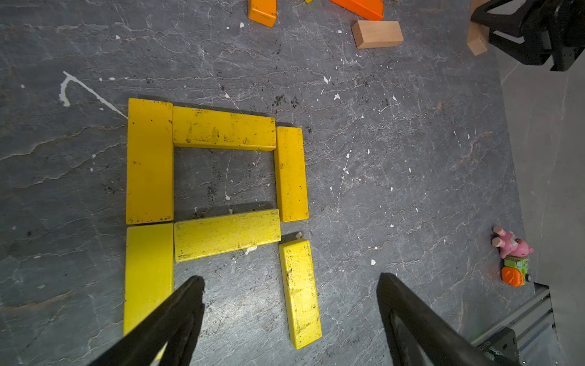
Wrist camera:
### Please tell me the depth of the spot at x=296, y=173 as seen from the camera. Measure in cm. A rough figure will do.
21 cm

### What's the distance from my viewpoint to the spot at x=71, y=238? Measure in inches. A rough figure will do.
6 in

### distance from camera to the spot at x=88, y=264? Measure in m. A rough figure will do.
0.15 m

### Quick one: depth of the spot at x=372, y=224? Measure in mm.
266 mm

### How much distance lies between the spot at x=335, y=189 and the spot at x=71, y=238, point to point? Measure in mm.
235 mm

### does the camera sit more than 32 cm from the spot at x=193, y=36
No

